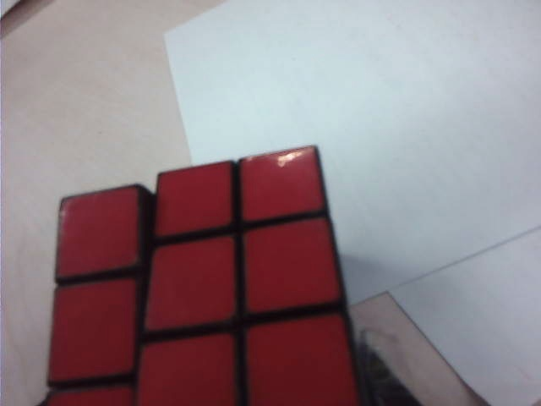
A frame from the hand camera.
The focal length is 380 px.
Can you tell me the distance from the gripper's fingers to the cube seen at <299, 359>, in inches? Format: JSON
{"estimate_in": 1.4}
Measure how far the paper seen at <416, 96> is from the gripper's fingertips. Measure in inches. Format: JSON
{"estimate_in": 4.8}
